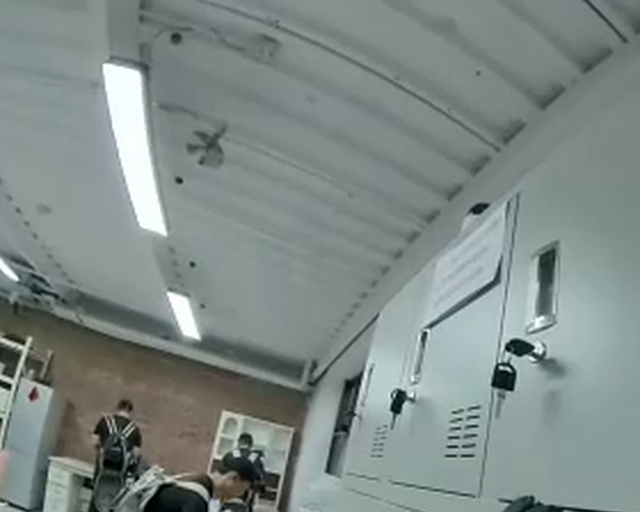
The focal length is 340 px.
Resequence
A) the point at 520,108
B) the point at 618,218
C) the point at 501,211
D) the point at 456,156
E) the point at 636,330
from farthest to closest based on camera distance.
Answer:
1. the point at 456,156
2. the point at 520,108
3. the point at 501,211
4. the point at 618,218
5. the point at 636,330

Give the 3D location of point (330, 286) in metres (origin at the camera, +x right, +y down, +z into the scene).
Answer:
(0.082, 0.255, 3.090)

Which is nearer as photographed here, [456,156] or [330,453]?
[456,156]

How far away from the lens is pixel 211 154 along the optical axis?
66.00 inches

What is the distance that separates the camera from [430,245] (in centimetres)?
194.6

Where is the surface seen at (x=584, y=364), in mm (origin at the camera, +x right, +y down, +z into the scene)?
(197, 72, 203)

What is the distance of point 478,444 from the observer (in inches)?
11.25

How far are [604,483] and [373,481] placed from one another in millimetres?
477

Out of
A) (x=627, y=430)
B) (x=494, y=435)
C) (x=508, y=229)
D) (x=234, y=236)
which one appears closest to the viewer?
(x=627, y=430)

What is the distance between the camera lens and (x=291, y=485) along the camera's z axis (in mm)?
4097

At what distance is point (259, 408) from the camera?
453.0 cm

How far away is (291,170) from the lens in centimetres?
217.8

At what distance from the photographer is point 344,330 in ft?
11.965

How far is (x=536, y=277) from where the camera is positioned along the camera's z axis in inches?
12.59

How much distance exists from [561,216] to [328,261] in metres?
2.475

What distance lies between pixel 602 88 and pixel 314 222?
1.821 m

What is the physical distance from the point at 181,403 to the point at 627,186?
16.545 ft

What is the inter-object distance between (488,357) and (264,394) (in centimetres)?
467.9

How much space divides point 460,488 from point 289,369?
4.647 m

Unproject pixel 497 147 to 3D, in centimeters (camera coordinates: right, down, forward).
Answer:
(76.3, -55.7, 154.5)

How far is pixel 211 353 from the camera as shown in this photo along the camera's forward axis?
15.355 ft

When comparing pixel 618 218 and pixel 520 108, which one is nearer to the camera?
pixel 618 218

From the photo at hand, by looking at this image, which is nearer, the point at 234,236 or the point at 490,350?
the point at 490,350
